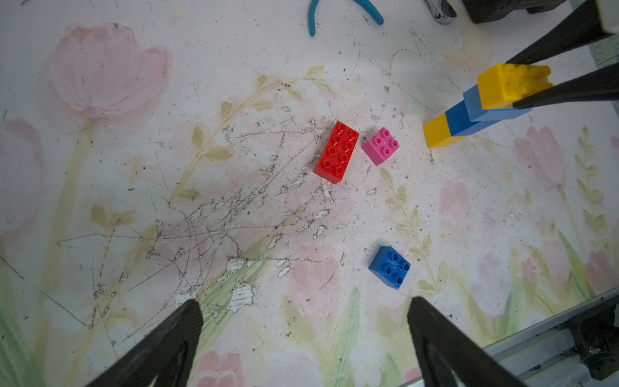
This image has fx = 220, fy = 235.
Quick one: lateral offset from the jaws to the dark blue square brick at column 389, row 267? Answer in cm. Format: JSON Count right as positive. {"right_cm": 9.2}
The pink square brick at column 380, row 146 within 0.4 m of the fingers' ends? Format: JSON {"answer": true}
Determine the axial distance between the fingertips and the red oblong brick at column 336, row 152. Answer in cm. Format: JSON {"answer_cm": 17.7}
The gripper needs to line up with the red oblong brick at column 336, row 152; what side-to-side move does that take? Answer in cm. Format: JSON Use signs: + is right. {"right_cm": 3.6}
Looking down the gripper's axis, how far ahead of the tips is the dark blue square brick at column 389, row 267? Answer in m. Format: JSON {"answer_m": 0.112}
